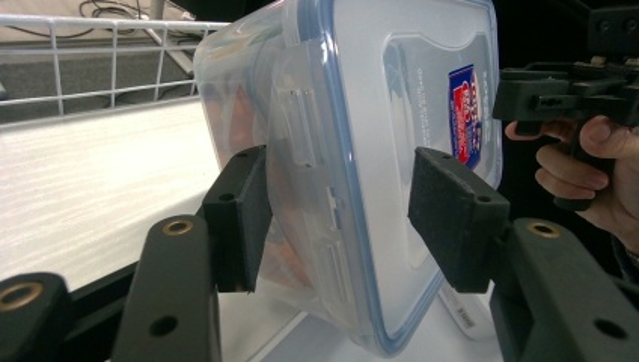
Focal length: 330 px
Give the 3D distance separating the spot at (311, 156) and the spot at (308, 39). Report lengths in m. Answer: ~0.033 m
Need the closer of the spot at (311, 156) and the spot at (510, 100) to the camera. Answer: the spot at (311, 156)
Give me the range from the camera to the spot at (602, 65). Report lengths in m. Answer: ~0.249 m
Could you estimate how far the spot at (553, 127) is from the camera, in m? Answer: ~0.243 m
Based on this photo, what's the distance between the spot at (472, 242) and the spot at (510, 100), in m? Answer: ~0.175 m
How far is the spot at (308, 39) from where the picture was taken, in m? Answer: ~0.089 m
At what distance from the camera does the spot at (452, 346) appear, in m? Answer: ~0.433 m
Tell me how far it is between the spot at (553, 127) and the spot at (452, 346). Report lengths in m. Answer: ~0.322 m
